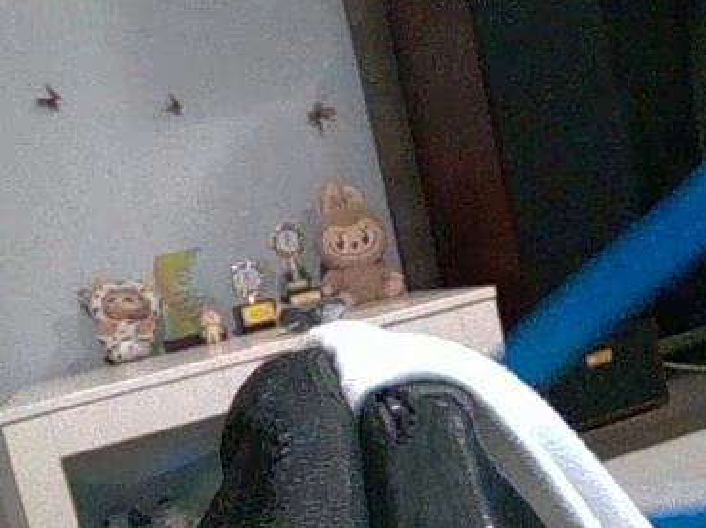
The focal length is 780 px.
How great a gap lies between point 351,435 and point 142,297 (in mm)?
1303

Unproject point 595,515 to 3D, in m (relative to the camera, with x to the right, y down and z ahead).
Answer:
(0.027, 0.028, 0.085)

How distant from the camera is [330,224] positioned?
1.415m

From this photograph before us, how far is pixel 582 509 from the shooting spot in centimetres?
8.2

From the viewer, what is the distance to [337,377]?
0.276ft

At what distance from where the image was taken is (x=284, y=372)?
83 mm

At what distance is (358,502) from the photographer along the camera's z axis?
0.065m

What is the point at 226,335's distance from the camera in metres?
1.318

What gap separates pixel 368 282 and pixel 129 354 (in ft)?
1.452

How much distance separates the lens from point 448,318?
1155 mm

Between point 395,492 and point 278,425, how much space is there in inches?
0.51

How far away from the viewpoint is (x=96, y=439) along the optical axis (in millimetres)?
984

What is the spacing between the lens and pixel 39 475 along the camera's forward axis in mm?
961

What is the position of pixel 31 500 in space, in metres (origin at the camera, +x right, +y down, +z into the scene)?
(-0.418, 0.308, 0.955)

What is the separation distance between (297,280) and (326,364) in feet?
4.307

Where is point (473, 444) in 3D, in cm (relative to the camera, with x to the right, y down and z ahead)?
(1.1, 1.7, 7.3)
